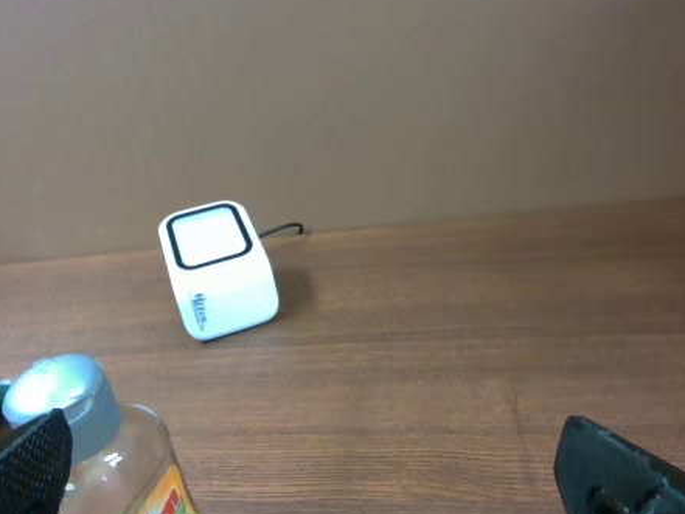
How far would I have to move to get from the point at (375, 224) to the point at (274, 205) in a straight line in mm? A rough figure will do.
127 millimeters
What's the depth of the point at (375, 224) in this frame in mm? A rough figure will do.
626 millimeters
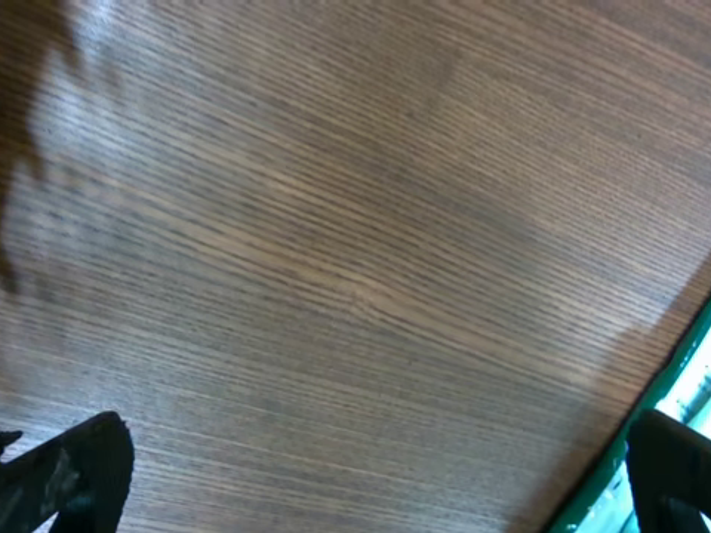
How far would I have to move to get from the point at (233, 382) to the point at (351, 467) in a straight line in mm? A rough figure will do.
56 millimeters
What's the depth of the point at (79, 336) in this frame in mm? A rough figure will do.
163 millimeters
